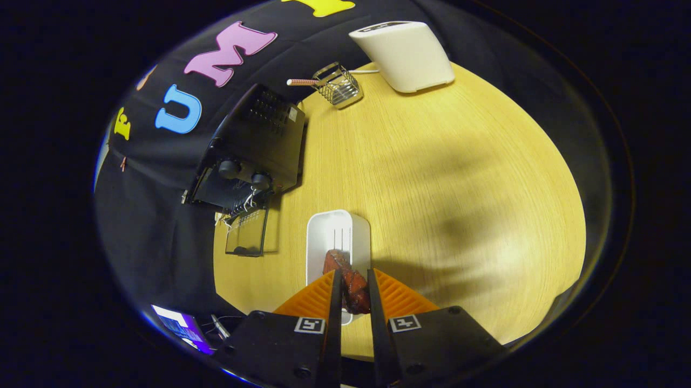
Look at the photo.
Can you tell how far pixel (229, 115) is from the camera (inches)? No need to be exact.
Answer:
9
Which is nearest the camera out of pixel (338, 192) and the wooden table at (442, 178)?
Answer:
wooden table at (442, 178)
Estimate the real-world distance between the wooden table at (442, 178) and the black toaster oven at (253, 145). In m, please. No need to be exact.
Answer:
0.29
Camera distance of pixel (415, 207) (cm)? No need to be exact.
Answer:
20
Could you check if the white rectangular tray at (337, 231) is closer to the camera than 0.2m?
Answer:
No.
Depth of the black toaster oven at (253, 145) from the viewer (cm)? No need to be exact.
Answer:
25
